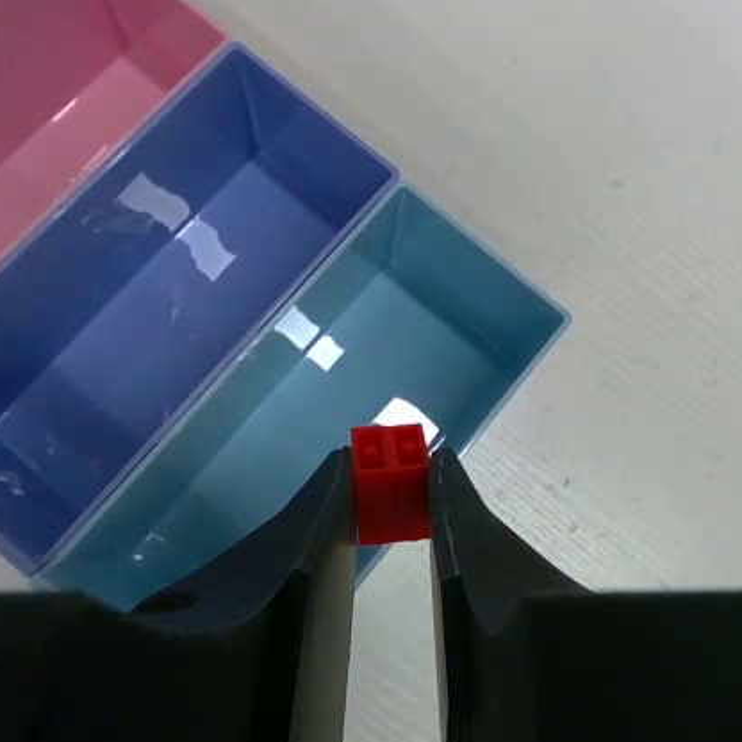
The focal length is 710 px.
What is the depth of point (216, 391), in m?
0.22
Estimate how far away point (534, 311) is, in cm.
24.0
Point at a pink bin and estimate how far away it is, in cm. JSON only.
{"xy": [34, 79], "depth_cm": 27.2}
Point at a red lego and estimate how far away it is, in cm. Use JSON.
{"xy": [391, 457], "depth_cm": 14.3}
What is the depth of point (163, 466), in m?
0.22
